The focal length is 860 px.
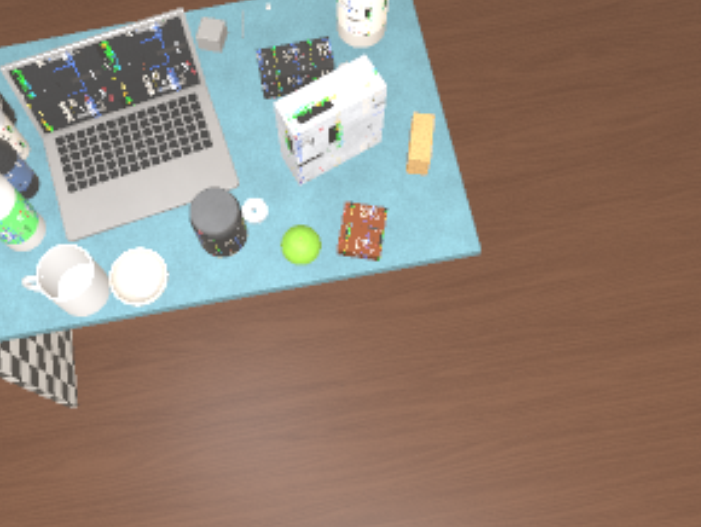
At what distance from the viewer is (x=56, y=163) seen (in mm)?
1446

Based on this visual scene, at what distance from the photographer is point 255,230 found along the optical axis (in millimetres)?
1430

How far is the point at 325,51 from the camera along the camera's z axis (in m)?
1.444

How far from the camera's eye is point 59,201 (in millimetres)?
1426

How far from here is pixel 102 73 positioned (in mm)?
1379

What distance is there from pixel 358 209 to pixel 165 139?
1.186 feet

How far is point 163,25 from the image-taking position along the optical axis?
1338 millimetres

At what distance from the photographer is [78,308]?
1.332 metres

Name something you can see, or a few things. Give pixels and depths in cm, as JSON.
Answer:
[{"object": "bowl", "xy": [138, 276], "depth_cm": 140.0}]

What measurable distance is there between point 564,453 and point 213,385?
2.673ft

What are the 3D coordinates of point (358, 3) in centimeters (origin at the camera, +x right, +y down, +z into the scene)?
(1.4, -42.8, 139.6)

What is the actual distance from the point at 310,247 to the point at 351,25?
0.404 m

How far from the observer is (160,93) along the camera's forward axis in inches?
57.78

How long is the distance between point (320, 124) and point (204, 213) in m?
0.225

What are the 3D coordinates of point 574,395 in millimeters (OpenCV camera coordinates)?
(507, 298, 2085)
